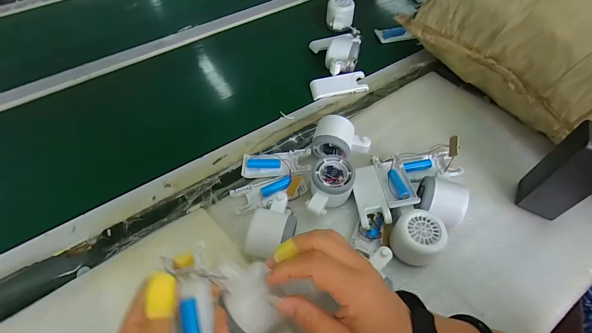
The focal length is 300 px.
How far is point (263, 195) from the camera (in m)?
0.416
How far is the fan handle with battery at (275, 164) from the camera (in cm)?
45.7
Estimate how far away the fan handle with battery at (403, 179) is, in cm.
41.9
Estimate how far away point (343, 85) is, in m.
0.549
